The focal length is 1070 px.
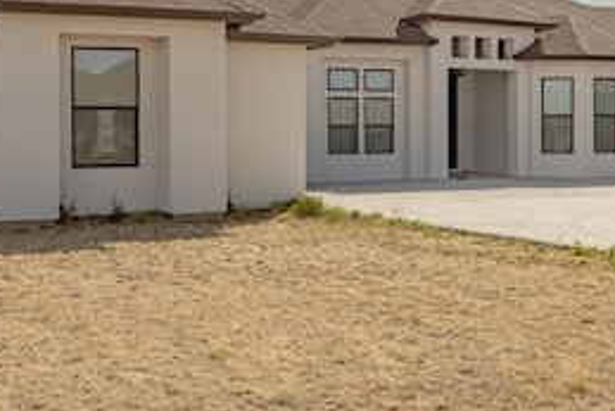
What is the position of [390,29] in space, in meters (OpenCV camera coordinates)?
(1.95, -4.13, 24.87)

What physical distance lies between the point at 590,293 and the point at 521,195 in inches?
435

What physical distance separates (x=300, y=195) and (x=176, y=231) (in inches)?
150

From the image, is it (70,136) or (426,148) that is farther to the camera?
(426,148)

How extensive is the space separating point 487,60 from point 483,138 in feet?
10.3

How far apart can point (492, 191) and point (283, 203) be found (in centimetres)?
564

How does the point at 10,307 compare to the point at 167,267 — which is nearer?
the point at 10,307

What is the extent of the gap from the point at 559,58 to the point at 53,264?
16.8 m

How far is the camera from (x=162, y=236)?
565 inches

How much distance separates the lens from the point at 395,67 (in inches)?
991

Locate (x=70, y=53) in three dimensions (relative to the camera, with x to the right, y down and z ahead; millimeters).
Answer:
(-3494, -2256, 15978)

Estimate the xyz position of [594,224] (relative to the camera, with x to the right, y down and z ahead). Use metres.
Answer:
(4.19, 0.28, 15.43)

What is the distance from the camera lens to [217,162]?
54.3 ft

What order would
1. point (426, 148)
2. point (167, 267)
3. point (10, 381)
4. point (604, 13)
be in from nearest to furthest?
1. point (10, 381)
2. point (167, 267)
3. point (426, 148)
4. point (604, 13)

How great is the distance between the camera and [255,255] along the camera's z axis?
12.6 m

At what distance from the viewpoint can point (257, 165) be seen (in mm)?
17867

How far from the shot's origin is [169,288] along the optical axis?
34.2 ft

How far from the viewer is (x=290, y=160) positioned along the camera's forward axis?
18120 mm

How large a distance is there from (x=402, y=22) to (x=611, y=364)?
748 inches

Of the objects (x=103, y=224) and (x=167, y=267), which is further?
(x=103, y=224)

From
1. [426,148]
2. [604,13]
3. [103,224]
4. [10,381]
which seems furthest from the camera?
[604,13]

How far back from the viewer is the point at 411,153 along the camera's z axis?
25367 millimetres

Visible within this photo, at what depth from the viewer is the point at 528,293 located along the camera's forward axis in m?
9.82
